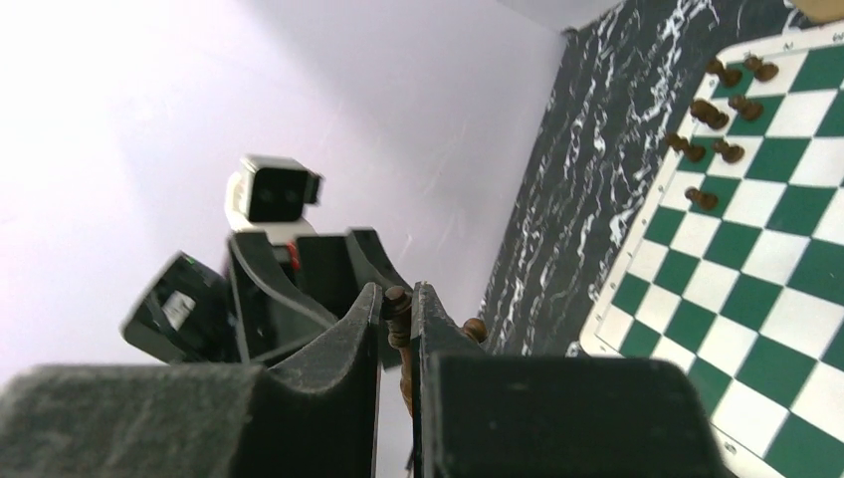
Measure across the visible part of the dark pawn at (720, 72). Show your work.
Physical size ≈ 3.4 cm
Opposite edges: (707, 66), (739, 82)
Apparent size = √((739 - 707)² + (82 - 66)²) = 36 px
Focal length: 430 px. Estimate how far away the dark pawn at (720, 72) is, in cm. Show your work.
Distance = focal length × physical size / apparent size = 430 × 3.4 / 36 = 40.6 cm
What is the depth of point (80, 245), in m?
0.59
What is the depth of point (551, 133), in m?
0.69
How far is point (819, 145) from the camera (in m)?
0.31
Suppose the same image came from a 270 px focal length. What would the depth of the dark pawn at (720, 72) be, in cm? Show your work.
Distance = focal length × physical size / apparent size = 270 × 3.4 / 36 = 25.5 cm
